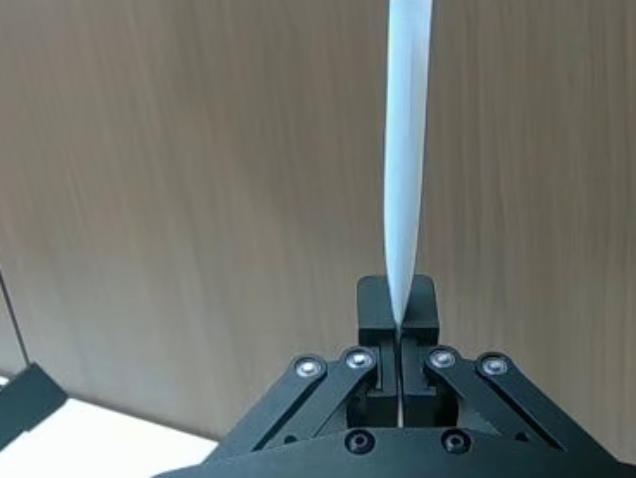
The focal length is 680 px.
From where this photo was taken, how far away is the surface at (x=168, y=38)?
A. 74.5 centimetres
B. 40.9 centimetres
B. 40.9 centimetres
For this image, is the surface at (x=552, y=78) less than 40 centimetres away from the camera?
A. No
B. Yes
B. Yes
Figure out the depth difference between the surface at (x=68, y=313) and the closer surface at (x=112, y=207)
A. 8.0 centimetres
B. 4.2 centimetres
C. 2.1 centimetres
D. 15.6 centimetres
A. 8.0 centimetres
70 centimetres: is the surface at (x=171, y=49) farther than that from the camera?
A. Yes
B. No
B. No
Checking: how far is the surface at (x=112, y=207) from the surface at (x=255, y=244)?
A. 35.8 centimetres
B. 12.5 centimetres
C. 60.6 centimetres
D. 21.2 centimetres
B. 12.5 centimetres
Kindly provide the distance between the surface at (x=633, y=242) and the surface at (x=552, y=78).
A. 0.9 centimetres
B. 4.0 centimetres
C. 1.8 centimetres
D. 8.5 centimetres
D. 8.5 centimetres
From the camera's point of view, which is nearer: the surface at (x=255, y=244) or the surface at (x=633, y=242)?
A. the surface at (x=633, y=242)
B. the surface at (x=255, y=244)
A. the surface at (x=633, y=242)
